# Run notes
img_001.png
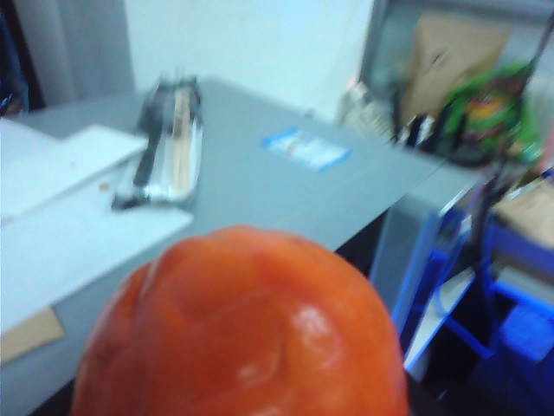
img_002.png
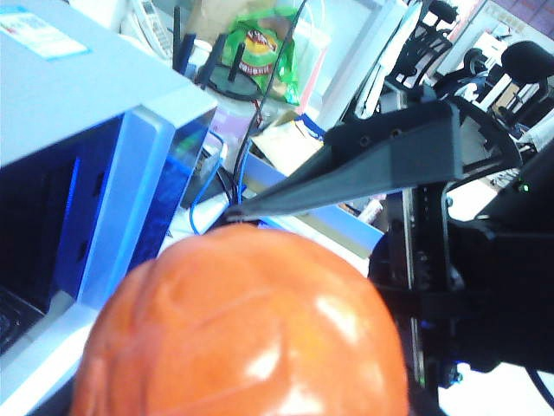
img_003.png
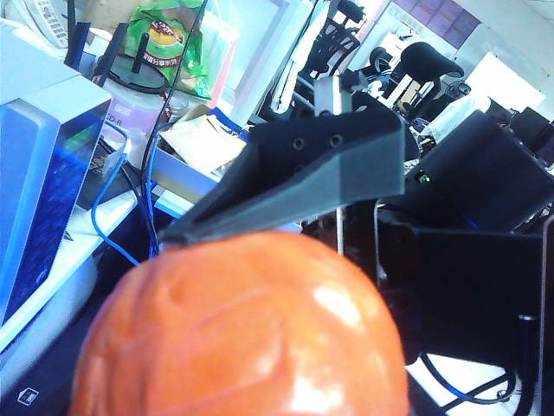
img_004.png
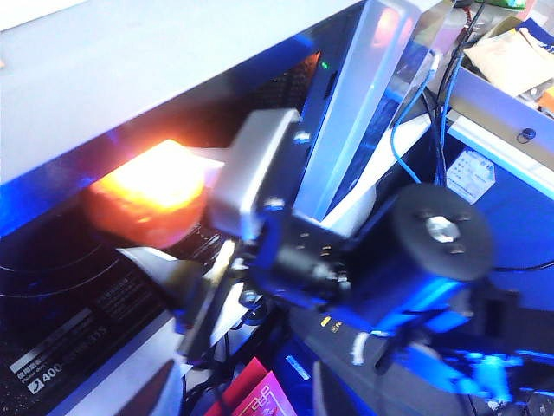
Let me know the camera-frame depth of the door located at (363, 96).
0.298 meters
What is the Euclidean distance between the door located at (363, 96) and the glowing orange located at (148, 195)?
0.179 meters
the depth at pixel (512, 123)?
0.590 meters
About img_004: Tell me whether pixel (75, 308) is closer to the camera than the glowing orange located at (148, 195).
no
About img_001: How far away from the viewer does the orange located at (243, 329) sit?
0.065 meters
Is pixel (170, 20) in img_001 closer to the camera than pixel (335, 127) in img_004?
no
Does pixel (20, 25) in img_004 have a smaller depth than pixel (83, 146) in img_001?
yes
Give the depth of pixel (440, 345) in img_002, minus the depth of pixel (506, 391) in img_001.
-0.508 meters
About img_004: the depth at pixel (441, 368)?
0.238 meters
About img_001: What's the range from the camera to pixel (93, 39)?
0.551 meters
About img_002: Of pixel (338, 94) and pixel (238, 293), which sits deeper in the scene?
pixel (338, 94)
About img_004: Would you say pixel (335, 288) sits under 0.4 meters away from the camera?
yes
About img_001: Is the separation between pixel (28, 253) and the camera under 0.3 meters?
yes
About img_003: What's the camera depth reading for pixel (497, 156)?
0.188 meters
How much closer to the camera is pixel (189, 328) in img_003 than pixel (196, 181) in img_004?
0.148 meters
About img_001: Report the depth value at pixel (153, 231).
0.214 meters
